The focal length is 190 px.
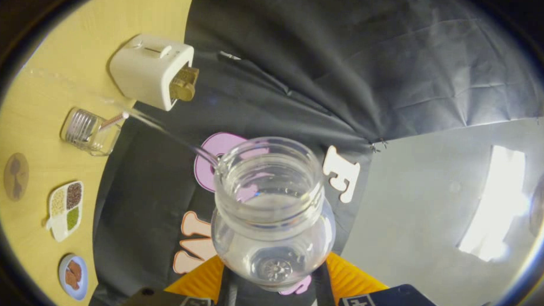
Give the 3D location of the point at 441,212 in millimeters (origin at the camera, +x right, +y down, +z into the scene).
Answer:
(1089, 389, 815)

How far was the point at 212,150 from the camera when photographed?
0.803 m

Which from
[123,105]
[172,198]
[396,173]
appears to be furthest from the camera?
[396,173]

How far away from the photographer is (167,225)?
628mm

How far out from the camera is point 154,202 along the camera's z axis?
62.9 centimetres

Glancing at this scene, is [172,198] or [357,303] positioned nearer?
[357,303]

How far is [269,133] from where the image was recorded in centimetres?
96.0

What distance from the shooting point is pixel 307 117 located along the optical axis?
3.444 feet

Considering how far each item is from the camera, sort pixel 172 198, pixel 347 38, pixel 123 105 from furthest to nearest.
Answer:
pixel 172 198, pixel 347 38, pixel 123 105

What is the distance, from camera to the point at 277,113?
999 mm

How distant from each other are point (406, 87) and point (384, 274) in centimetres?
130.6

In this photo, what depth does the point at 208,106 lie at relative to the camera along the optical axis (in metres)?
0.836

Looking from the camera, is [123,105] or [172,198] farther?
[172,198]

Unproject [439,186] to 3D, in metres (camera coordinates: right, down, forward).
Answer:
(1.104, 0.213, 0.902)

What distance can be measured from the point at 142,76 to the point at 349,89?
0.813 m

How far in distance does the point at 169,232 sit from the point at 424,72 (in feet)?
3.917

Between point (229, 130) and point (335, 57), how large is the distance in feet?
1.912

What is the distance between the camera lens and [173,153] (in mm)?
712

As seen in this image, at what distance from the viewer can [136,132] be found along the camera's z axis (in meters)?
0.650

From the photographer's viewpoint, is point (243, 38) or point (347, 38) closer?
point (347, 38)

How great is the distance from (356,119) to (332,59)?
0.474 m

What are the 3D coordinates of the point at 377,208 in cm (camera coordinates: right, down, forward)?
(73.6, 41.9, 114.2)

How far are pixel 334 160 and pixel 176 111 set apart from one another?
2.971 feet
